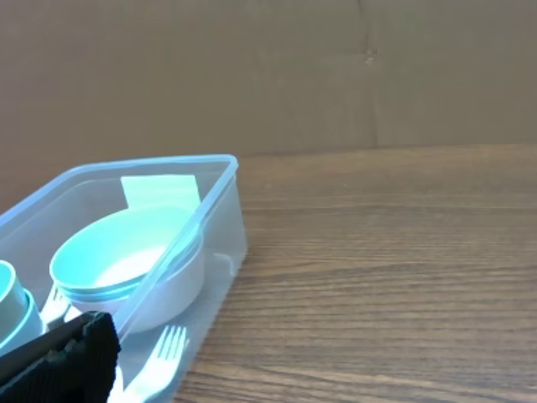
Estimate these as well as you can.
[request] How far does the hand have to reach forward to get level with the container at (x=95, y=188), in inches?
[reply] Roughly 13.2 in ahead of the tips.
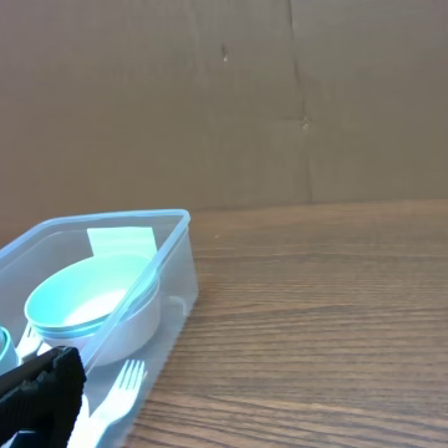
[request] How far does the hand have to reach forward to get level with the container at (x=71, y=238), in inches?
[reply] Roughly 13.3 in ahead of the tips.
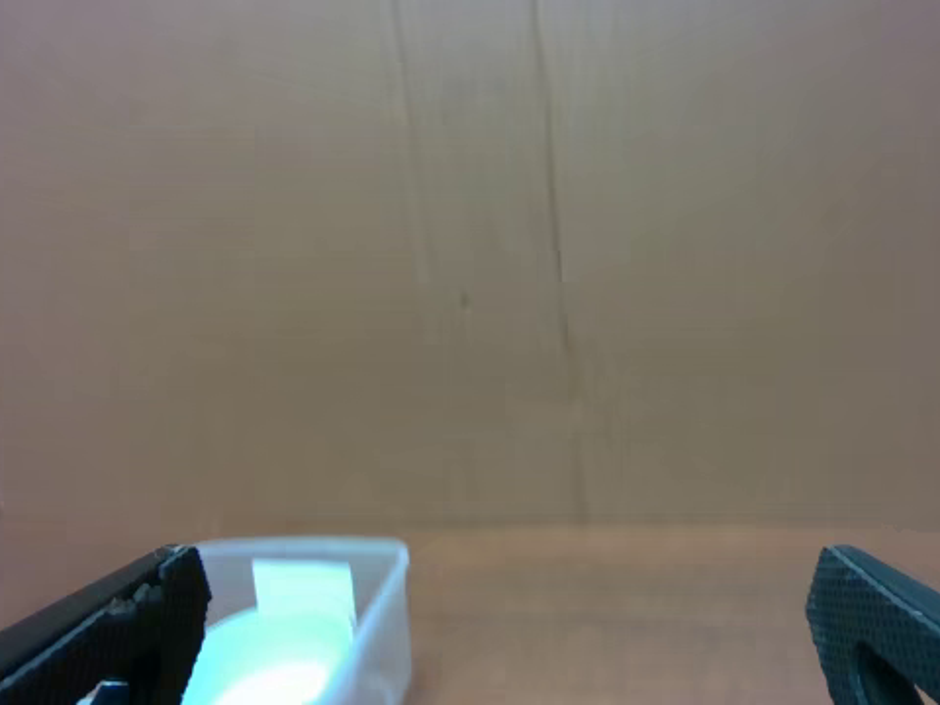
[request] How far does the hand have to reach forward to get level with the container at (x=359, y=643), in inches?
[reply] Roughly 7.2 in ahead of the tips.
